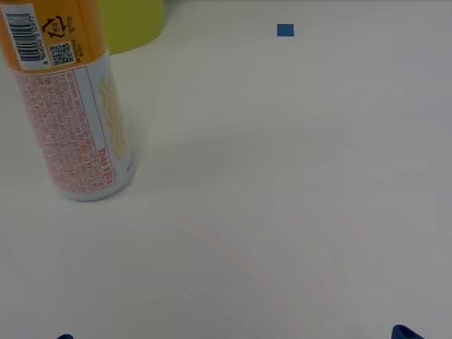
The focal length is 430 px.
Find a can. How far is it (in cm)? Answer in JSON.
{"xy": [44, 14], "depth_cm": 19.1}
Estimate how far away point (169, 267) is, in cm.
23.5
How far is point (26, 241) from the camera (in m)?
0.251
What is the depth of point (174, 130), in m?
0.336
